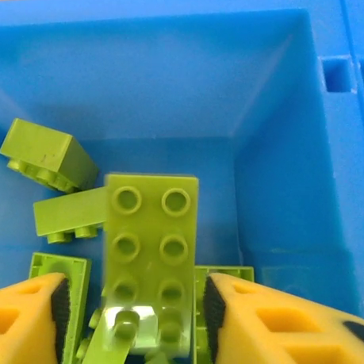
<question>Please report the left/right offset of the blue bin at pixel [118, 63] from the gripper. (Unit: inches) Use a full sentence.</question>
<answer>Seen from the wrist camera, the blue bin at pixel [118, 63] is offset from the fingertips by 0.3 inches to the left.</answer>
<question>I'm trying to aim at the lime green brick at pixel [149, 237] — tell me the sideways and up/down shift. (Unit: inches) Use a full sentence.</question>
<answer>Before approaching the lime green brick at pixel [149, 237], the arm must first move 0.1 inches to the right and 0.5 inches up.</answer>
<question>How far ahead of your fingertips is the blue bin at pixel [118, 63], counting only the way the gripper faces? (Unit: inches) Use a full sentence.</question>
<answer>Along the gripper's pointing direction, the blue bin at pixel [118, 63] lies ahead of the fingertips by 2.7 inches.</answer>
